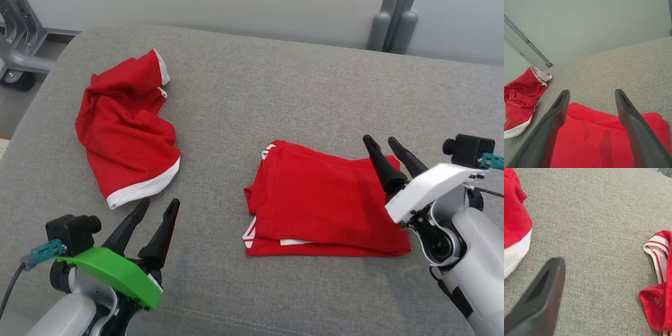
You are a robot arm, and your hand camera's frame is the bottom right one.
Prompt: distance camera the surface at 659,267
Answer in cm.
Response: The surface at 659,267 sits about 26.3 cm away.

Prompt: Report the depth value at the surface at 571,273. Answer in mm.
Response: Roughly 229 mm from the viewpoint.

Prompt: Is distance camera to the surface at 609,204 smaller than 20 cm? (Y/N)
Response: N

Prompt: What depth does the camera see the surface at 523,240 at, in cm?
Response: Close to 21.1 cm.

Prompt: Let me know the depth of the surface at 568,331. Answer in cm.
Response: 19.8 cm.

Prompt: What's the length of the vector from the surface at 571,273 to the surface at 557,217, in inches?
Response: They're about 2.5 in apart.

